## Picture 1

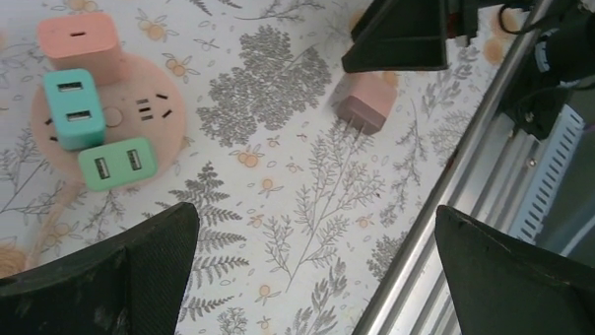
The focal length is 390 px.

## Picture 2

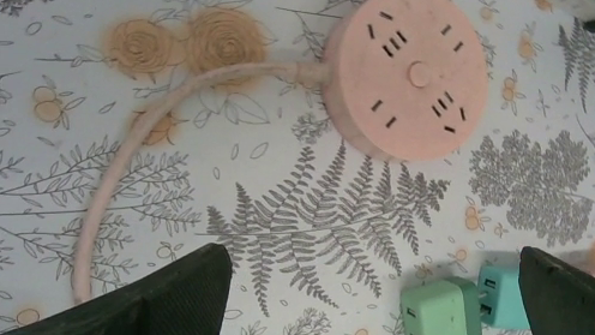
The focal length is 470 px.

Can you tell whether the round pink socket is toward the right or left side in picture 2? Right.
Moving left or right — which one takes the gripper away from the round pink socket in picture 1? Right.
